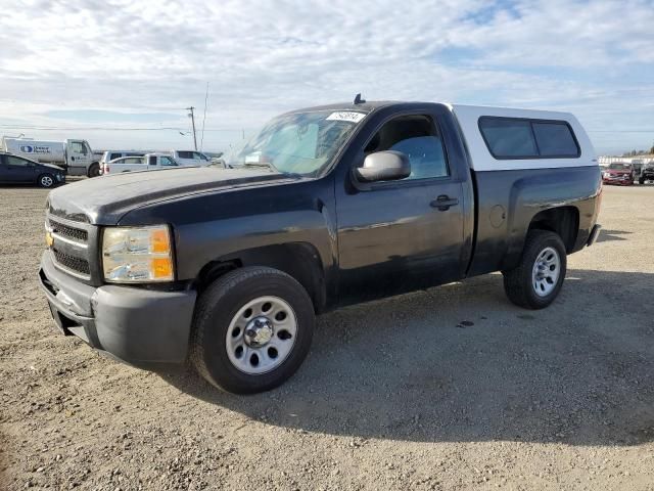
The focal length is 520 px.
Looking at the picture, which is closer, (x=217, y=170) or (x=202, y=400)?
(x=202, y=400)

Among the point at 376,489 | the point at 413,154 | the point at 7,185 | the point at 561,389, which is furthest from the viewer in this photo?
the point at 7,185

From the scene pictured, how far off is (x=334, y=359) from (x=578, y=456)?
5.79 ft

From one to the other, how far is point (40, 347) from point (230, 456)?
219 cm

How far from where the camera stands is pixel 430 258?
4215 millimetres

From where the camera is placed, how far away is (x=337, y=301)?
3840mm

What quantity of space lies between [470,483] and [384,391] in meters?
0.98

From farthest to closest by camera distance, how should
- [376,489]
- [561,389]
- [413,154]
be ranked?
[413,154]
[561,389]
[376,489]

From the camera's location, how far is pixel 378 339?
4.41 meters

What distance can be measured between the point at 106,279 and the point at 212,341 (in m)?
0.70

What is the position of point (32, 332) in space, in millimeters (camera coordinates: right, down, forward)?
(-2473, 733, 4375)

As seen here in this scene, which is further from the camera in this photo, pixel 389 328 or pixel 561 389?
pixel 389 328

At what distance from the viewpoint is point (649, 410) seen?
3.32 metres

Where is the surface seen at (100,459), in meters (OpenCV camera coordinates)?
(-1.17, 1.11, 2.70)

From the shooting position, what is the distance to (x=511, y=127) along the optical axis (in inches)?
200

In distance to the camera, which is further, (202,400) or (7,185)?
(7,185)

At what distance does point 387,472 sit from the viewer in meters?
2.67

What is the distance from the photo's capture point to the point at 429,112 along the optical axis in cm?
436

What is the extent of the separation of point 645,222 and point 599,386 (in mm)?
10735

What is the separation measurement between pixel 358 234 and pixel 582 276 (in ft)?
14.2

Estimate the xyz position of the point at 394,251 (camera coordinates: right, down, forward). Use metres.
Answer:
(0.52, 0.04, 3.97)

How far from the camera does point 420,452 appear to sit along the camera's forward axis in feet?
9.34

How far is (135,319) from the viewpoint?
9.45ft
